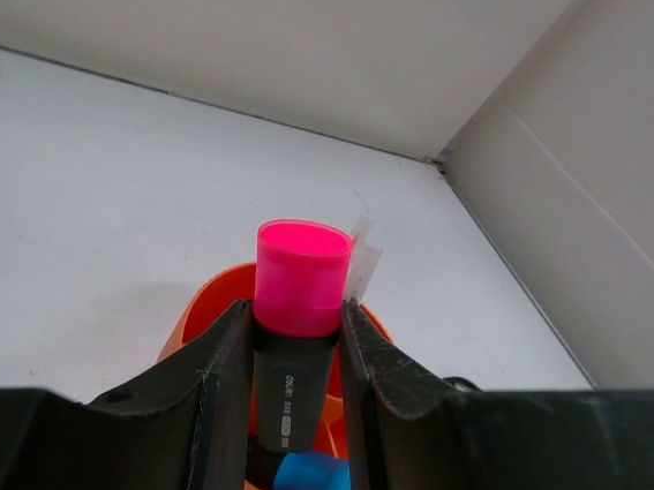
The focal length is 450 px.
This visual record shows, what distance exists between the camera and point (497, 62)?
0.721 metres

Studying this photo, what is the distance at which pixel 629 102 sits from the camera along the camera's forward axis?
2.170 ft

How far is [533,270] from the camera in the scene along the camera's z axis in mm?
759

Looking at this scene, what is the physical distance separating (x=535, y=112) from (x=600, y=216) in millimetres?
206

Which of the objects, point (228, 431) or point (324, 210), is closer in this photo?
point (228, 431)

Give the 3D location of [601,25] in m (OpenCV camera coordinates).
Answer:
(0.413, -0.329, 0.693)

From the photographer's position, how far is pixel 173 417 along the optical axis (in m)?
0.049

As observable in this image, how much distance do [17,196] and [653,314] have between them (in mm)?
756

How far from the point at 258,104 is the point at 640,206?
55.4 centimetres

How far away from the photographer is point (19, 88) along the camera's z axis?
15.76 inches

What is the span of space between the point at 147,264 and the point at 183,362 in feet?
0.927

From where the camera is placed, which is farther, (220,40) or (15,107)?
(220,40)

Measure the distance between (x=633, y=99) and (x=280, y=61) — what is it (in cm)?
50.6

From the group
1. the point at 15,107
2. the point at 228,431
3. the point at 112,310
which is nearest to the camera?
the point at 228,431

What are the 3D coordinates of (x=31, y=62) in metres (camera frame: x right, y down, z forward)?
(-0.284, -0.175, 0.430)

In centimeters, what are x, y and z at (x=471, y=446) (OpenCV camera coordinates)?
(1.0, 1.4, 3.1)

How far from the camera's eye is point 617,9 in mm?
677

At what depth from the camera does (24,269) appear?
0.962 ft

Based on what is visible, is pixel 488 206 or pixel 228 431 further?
pixel 488 206

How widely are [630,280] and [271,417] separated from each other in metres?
0.676

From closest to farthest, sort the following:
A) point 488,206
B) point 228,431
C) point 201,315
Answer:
point 228,431, point 201,315, point 488,206

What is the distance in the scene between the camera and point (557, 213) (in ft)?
2.405

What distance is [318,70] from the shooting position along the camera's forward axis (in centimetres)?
60.6
